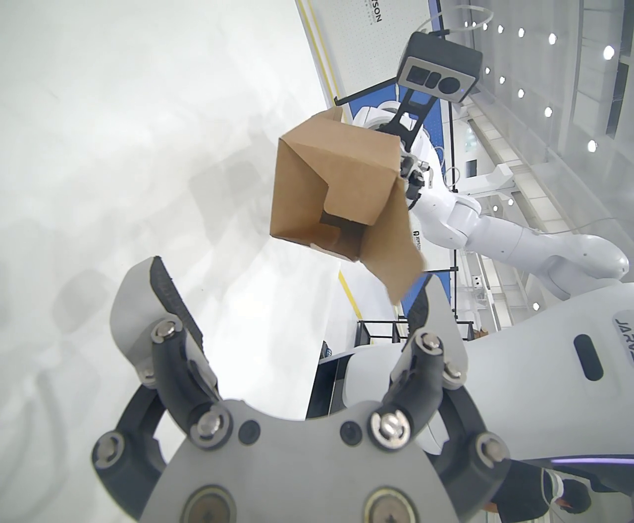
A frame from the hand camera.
How far does the camera sit from the surface at (65,311)? Tell me briefly.
Approximately 12.7cm.
Tell me the distance from the camera to the surface at (362,23). Tell me briefly.
210.8cm.
Depth reading at the surface at (224,233)? Tell me briefly.
24.8cm or so.
Could you tell me how far apart the surface at (101,354) and the surface at (295,285) really are? Tell me briefly.
Approximately 26.8cm.
What's the camera's distance to the surface at (295,285)? Tell me briefly.
38.2cm from the camera.
I'd like the distance from the camera to the surface at (560,206). Tell me briefly.
Roughly 385.2cm from the viewpoint.
Out of the surface at (263,222) and the surface at (101,354), which is closer in? Answer in a sentence.
Pretty sure it's the surface at (101,354).
